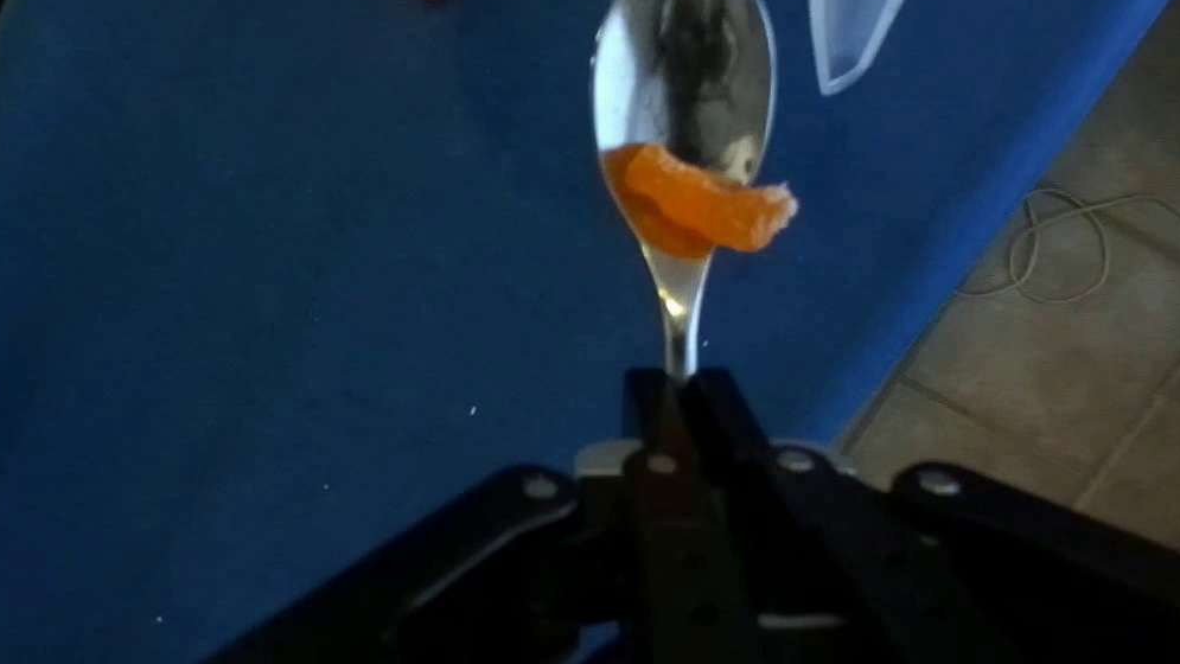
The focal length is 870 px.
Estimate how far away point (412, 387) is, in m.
0.326
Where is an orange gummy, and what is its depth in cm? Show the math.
Pixel: (734, 214)
Edges: (623, 173), (784, 227)
Apparent span = √((784 − 623)² + (227 − 173)²) = 170 px
Physical span ≈ 3.2 cm
Depth = focal length × physical span / apparent span = 870 × 3.2 / 170 = 16.4 cm
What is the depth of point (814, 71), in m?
0.291
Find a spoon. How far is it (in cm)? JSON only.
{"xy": [687, 38], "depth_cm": 16.5}
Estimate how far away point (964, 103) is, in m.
0.290
